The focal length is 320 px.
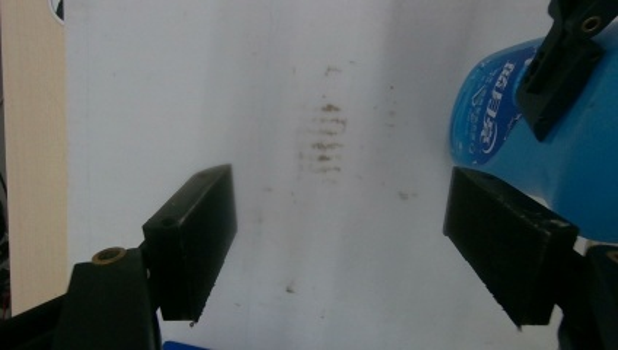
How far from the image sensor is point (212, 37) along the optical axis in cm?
28.5

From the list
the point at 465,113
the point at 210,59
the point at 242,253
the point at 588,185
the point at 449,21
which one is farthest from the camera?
the point at 242,253

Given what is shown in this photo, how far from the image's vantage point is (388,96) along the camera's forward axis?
0.900ft

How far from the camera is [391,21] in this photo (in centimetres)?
26.6

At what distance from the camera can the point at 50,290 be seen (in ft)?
1.200

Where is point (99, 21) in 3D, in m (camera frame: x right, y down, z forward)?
(-0.196, -0.145, 0.296)

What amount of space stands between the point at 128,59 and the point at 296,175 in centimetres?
19.4

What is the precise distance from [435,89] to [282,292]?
236 mm

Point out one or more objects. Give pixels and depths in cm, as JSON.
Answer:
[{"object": "bottle", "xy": [582, 175], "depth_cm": 11.8}]

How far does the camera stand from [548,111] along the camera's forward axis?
0.122 m

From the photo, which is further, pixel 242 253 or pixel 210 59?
pixel 242 253

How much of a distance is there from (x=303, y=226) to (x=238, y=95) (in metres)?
0.136

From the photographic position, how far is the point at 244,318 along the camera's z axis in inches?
12.60

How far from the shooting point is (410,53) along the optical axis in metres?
0.268

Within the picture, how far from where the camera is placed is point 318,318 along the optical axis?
31.0cm

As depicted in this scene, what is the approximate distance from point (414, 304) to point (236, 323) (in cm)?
17.8

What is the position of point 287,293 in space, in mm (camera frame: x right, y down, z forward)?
(-19, 118, 310)

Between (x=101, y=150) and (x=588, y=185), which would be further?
(x=101, y=150)
